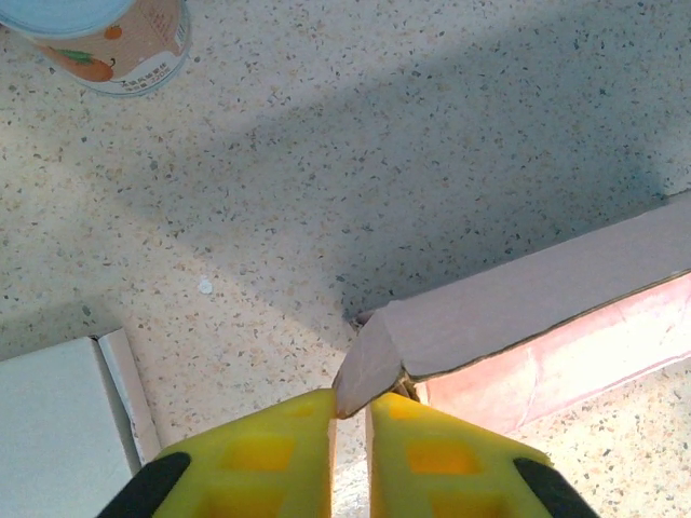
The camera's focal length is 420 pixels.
In this image, should the gripper shift left or right to widen the gap between itself and the box seen at [78, 432]?
1) right 2) left

1

If the box seen at [78, 432] had to go to where the can seen at [121, 48] is, what would the move be in the camera's left/right, up/down and forward/back directions?
1) 23 millimeters to the right, 173 millimeters up, 6 millimeters back 2) 23 millimeters to the left, 173 millimeters down, 6 millimeters back 3) 23 millimeters to the right, 173 millimeters down, 6 millimeters back 4) 23 millimeters to the left, 173 millimeters up, 6 millimeters back

1

